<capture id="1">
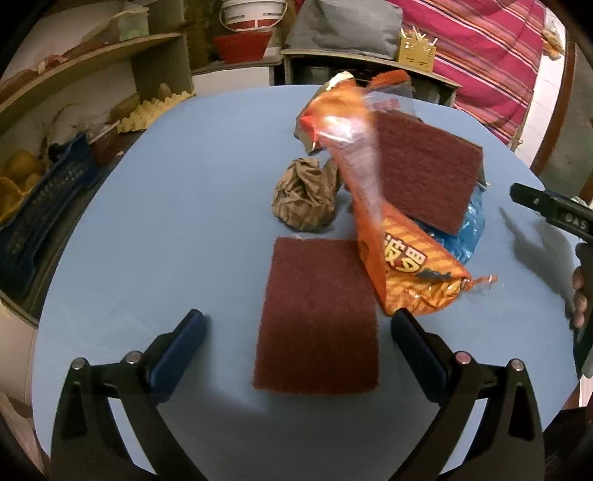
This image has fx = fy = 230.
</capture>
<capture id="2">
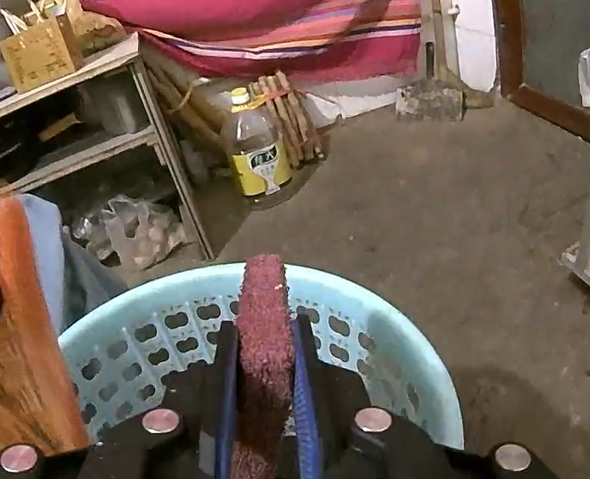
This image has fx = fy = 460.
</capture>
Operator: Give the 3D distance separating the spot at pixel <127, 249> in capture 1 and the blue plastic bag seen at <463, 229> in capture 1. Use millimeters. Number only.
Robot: 252
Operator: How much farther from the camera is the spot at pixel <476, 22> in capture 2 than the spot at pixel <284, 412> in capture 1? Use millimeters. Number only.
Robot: 1366
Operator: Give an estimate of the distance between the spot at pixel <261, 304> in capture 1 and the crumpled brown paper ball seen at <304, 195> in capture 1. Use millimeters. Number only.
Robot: 70
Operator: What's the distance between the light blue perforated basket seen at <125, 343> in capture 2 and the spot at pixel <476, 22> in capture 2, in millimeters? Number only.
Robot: 1646
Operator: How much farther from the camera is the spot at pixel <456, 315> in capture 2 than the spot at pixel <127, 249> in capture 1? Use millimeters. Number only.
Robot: 731
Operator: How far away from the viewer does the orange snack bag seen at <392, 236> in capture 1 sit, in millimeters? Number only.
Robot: 113
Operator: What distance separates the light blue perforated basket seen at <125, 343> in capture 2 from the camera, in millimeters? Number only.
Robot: 294
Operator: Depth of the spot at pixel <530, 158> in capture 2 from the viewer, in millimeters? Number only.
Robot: 1240
